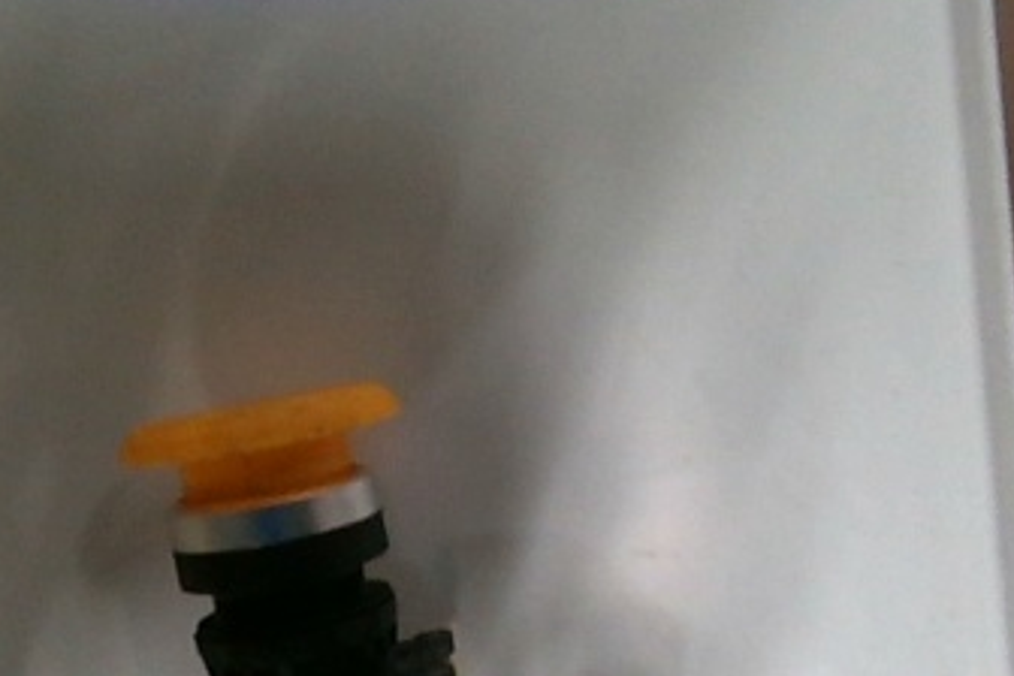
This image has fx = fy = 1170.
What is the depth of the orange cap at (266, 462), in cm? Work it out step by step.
Actual size ≈ 1.3 cm
Endpoints: (255, 401), (274, 499)
Apparent size = sqrt((274 - 255)^2 + (499 - 401)^2) = 100 px
Depth = focal length * actual size / apparent size = 1170 * 1.3 / 100 = 15.2 cm
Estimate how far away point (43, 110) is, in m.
0.18
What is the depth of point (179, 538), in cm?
15.6
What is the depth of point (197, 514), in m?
0.15
